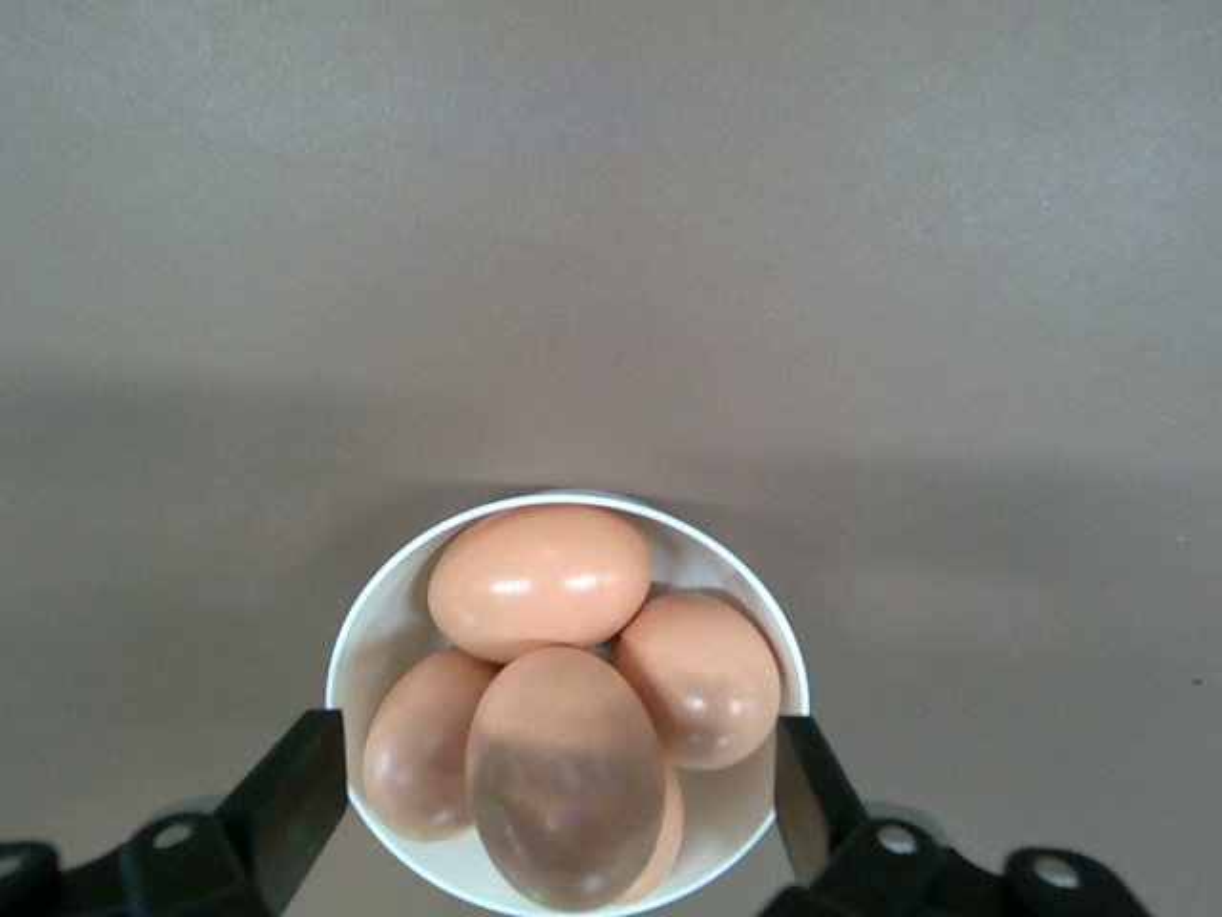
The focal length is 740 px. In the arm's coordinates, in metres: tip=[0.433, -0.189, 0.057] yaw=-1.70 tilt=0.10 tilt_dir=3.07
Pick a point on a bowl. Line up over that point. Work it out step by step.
Bowl: at (388, 631)
Going straight down, the gripper lands at: (567, 730)
Offset right in the image ≈ -0.049 m
Offset up in the image ≈ 0.007 m
Image right, in the arm's axes = (cos(yaw), sin(yaw)) = (cos(-1.70), sin(-1.70)) = (-0.129, -0.992)
Image up, in the arm's axes = (-sin(yaw), cos(yaw)) = (0.992, -0.129)
Move = offset right × image right + offset up × image up = -0.049 × (-0.129, -0.992) + 0.007 × (0.992, -0.129) = (0.013, 0.048) m
Target = tip + move = (0.433, -0.189) + (0.013, 0.048) = (0.446, -0.141) m
Length of the move = √(0.013² + 0.048²) = 0.050 m
Lined up to begin with (within 0.02 m)? 0.050 ≥ 0.02, so no
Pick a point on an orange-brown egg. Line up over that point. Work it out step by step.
Orange-brown egg: at (531, 577)
Going straight down, the gripper lands at: (567, 730)
Offset right in the image ≈ -0.009 m
Offset up in the image ≈ 0.025 m
Image right, in the arm's axes = (cos(yaw), sin(yaw)) = (cos(-1.70), sin(-1.70)) = (-0.129, -0.992)
Image up, in the arm's axes = (-sin(yaw), cos(yaw)) = (0.992, -0.129)
Move = offset right × image right + offset up × image up = -0.009 × (-0.129, -0.992) + 0.025 × (0.992, -0.129) = (0.026, 0.006) m
Target = tip + move = (0.433, -0.189) + (0.026, 0.006) = (0.459, -0.183) m
Length of the move = √(0.026² + 0.006²) = 0.027 m
Lined up to begin with (within 0.02 m)? 0.027 ≥ 0.02, so no
